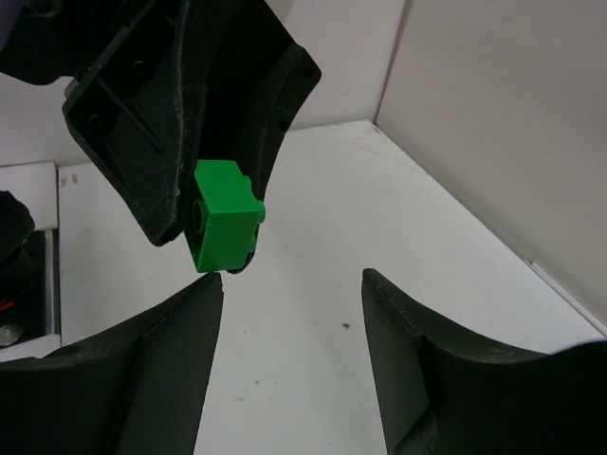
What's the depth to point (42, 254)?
547 mm

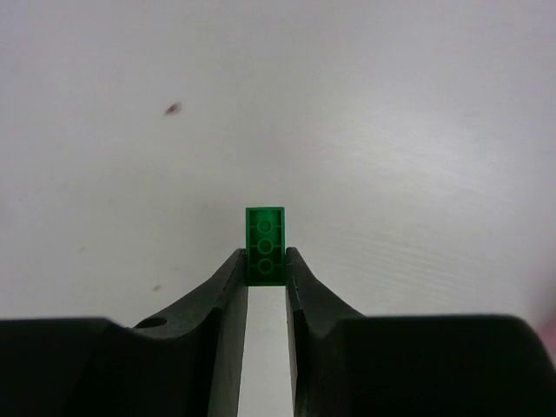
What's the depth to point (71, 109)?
268 mm

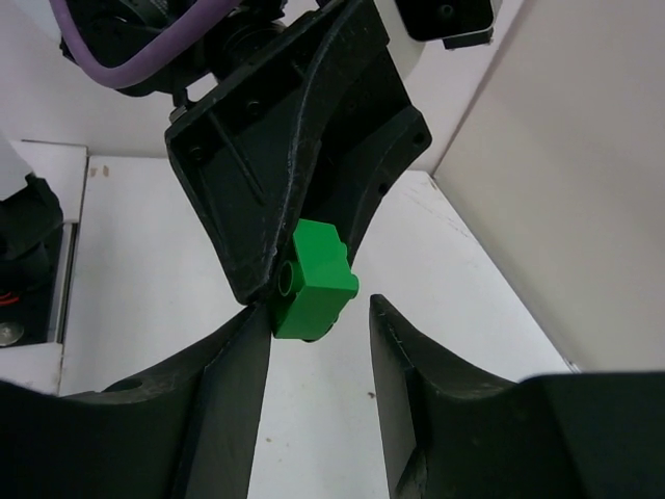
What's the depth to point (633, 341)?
583 mm

